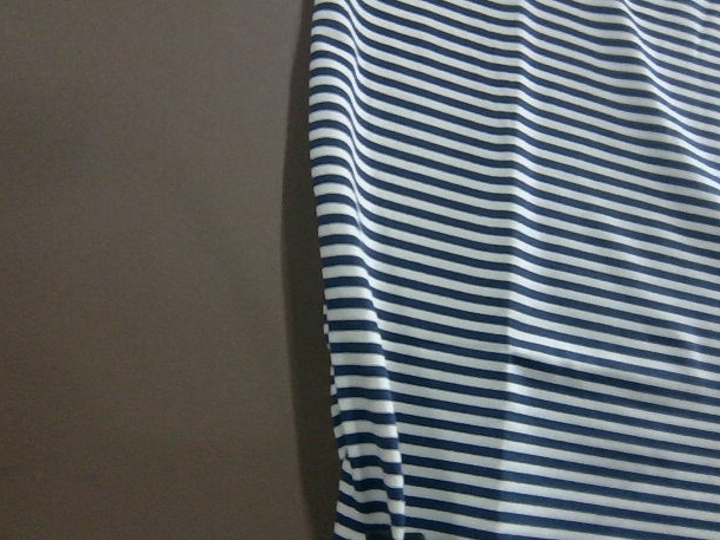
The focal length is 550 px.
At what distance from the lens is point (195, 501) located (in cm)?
16.2

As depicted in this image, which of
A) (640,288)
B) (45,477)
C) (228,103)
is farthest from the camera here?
(640,288)

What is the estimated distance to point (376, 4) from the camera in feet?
0.659

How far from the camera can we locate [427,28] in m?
0.204

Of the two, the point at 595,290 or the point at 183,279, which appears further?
the point at 595,290

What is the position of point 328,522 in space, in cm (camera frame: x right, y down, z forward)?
(-1.0, 7.7, 16.8)

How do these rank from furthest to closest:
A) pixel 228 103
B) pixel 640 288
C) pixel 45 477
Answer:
pixel 640 288 > pixel 228 103 > pixel 45 477

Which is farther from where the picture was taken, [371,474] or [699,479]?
[699,479]

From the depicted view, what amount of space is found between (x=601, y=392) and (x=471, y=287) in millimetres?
60

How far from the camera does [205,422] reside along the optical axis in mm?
165

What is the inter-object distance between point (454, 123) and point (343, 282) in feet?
0.247

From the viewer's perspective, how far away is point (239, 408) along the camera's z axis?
0.552ft

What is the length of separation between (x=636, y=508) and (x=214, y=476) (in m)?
0.143

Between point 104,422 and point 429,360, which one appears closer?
point 104,422

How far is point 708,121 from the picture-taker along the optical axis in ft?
0.737

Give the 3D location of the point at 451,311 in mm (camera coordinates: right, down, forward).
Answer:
(31, 14, 187)

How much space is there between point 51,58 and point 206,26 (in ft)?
0.163

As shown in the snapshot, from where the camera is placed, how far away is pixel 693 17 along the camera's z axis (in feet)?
0.760

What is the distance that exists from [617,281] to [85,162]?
187 millimetres

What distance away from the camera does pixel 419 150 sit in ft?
0.641

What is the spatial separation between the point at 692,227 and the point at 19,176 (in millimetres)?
238

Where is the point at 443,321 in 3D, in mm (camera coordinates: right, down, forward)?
(28, 18, 186)

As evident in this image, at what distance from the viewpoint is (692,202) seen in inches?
8.47
